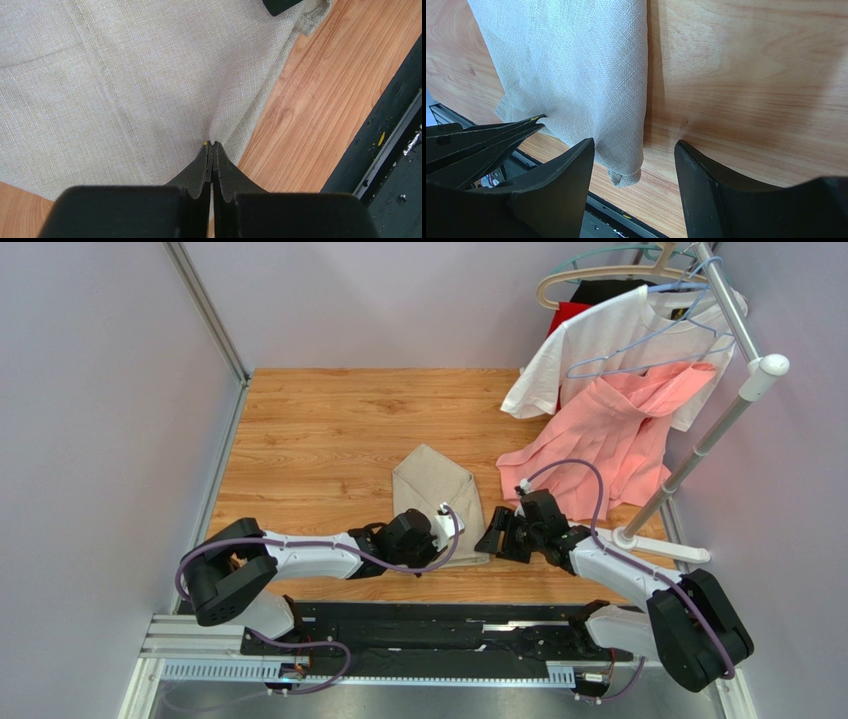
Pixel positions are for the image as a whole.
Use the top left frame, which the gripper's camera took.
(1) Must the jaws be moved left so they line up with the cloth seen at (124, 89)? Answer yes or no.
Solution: Yes
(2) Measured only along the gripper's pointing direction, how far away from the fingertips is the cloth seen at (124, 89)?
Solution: Around 4 centimeters to go.
